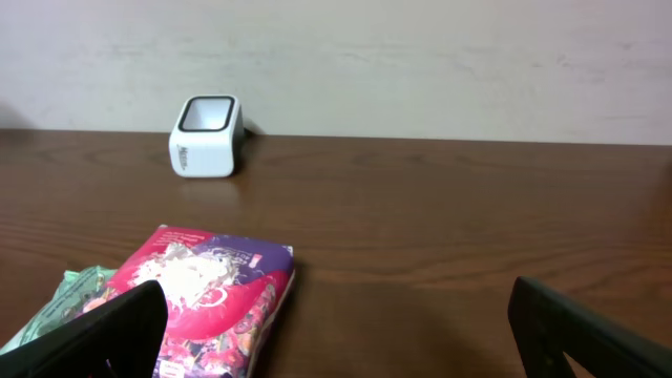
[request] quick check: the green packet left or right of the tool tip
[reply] left
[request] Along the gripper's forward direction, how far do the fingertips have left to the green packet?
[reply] around 0.143 metres
